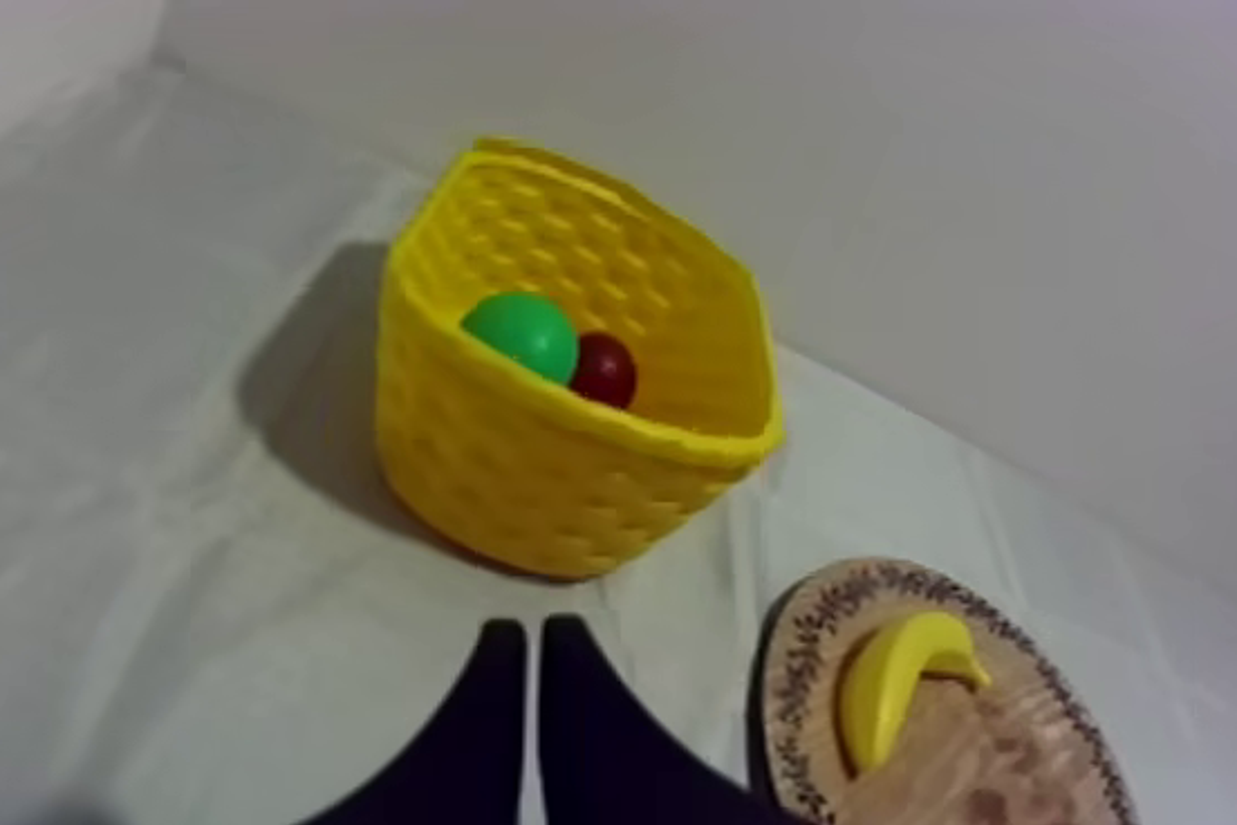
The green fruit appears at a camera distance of 41.2 centimetres.
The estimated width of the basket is 17.6 centimetres.
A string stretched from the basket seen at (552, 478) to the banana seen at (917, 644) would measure 24.5 centimetres.
